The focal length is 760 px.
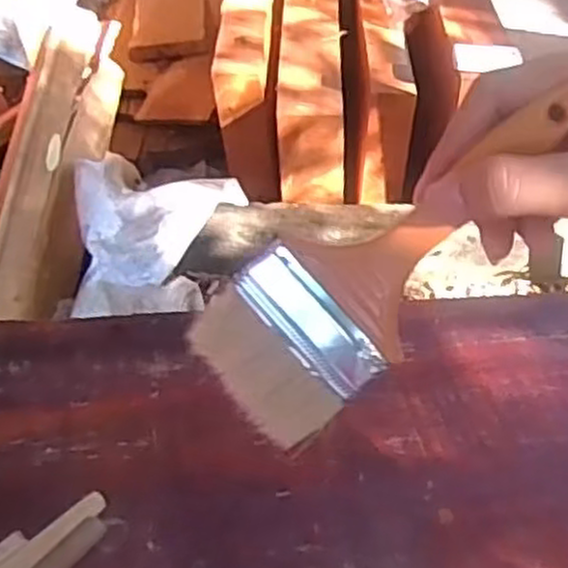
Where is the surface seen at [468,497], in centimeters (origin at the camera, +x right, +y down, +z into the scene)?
(10.6, 12.1, 42.3)

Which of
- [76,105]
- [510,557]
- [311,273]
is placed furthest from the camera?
[76,105]

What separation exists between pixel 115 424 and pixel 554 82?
0.33m

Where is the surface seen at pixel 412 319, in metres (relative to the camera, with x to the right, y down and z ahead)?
(0.093, 0.025, 0.530)

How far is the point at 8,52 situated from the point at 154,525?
1998 millimetres

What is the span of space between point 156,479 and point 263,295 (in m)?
0.18

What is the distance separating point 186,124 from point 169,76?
0.26 meters

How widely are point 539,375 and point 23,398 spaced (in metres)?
0.32

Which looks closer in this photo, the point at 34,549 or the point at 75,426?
the point at 34,549

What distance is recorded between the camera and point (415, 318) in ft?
1.74

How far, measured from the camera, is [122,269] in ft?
5.19

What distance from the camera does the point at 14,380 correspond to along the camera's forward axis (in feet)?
1.66

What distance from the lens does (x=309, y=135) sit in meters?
1.70

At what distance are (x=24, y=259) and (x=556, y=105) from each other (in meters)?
1.47

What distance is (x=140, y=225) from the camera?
1.63m

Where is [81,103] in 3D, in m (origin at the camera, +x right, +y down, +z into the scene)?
(-0.457, -0.421, 1.835)

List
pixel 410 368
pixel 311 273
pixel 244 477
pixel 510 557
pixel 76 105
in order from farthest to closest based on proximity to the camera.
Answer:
pixel 76 105
pixel 410 368
pixel 244 477
pixel 510 557
pixel 311 273

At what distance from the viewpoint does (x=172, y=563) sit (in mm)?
411

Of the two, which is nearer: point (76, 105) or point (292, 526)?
point (292, 526)

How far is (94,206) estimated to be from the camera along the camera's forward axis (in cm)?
163.0

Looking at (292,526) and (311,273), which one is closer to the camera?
(311,273)

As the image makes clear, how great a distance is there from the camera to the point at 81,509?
424 mm

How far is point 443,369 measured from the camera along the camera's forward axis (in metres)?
0.49
